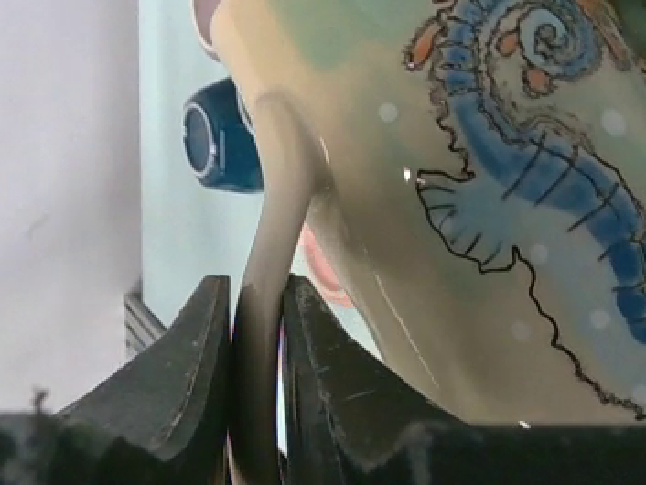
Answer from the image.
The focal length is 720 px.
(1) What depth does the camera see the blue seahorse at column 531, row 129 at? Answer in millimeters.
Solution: around 143 mm
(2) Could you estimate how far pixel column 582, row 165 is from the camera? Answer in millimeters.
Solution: around 144 mm
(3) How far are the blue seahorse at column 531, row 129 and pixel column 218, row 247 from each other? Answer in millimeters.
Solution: around 589 mm
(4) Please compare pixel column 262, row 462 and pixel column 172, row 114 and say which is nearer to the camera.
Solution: pixel column 262, row 462
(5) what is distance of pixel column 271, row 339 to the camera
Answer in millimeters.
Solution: around 130 mm
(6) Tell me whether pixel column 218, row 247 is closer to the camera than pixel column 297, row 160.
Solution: no
